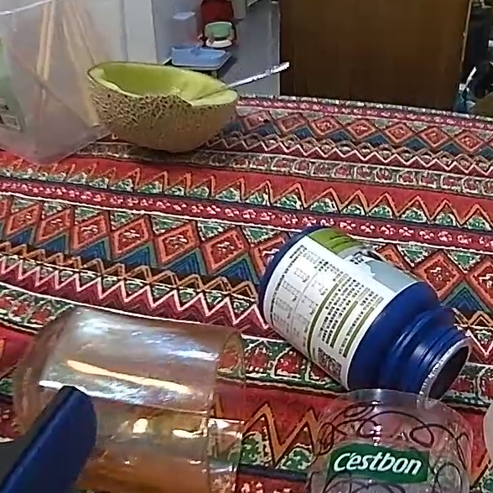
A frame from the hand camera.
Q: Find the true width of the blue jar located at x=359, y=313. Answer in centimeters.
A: 5.8 cm
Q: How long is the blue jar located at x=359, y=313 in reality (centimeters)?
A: 10.3 cm
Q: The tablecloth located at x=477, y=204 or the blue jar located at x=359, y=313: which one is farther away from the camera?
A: the tablecloth
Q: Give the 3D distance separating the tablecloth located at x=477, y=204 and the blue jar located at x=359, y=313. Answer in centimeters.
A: 21.6 cm
